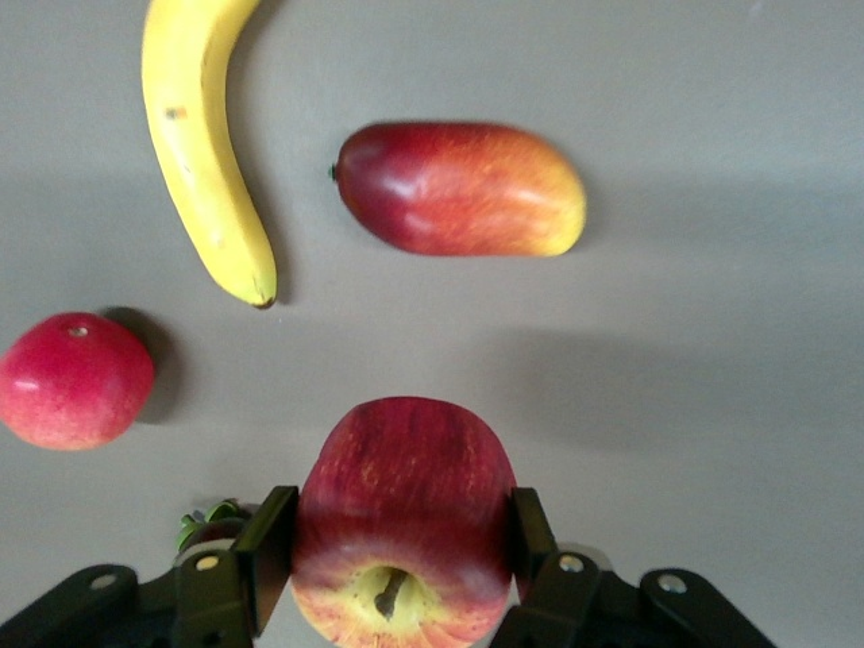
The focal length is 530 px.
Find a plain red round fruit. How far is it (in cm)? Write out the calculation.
Pixel: (76, 378)
Edge pixels: (77, 312), (77, 448)
Size in pixels = 448 - 312 = 136 px
Physical size ≈ 7.8 cm
Distance from the camera = focal length * physical size / size in pixels = 530 * 7.8 / 136 = 30.4 cm
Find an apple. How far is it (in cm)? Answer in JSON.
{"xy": [402, 520], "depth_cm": 12.7}
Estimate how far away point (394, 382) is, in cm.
32.0
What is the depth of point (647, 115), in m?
0.262
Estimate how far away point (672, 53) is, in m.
0.253
